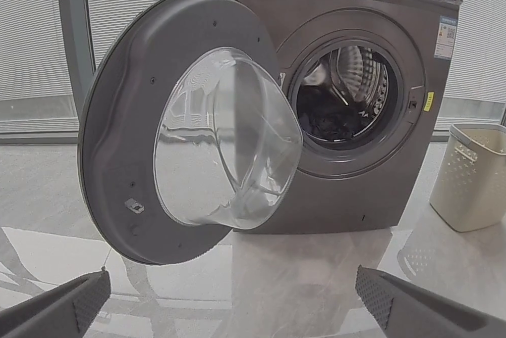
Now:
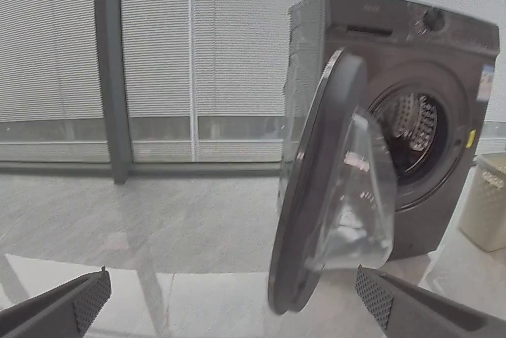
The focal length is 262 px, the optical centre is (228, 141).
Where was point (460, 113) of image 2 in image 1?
[414, 71]
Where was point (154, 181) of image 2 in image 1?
hidden
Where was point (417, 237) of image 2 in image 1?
[371, 208]
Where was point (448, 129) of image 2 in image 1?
[398, 89]
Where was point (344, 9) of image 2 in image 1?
out of view
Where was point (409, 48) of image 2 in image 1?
out of view
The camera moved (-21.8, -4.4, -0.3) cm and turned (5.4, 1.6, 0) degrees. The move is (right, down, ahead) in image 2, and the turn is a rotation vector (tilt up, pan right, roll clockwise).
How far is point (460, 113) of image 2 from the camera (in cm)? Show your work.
Same point in image 1: (414, 71)
Lens distortion: too large to triangulate
Estimated depth ≈ 61.4 cm
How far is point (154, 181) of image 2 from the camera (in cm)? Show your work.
Same point in image 1: hidden, so can't triangulate
Estimated depth ≈ 138.8 cm
